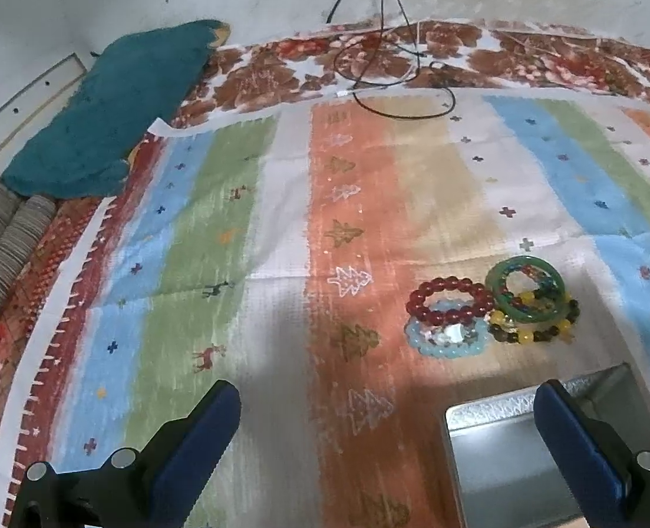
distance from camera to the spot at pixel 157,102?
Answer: That's 67.2 cm.
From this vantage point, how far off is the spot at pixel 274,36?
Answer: Estimated at 86.2 cm.
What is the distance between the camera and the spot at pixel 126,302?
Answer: Around 38.8 cm.
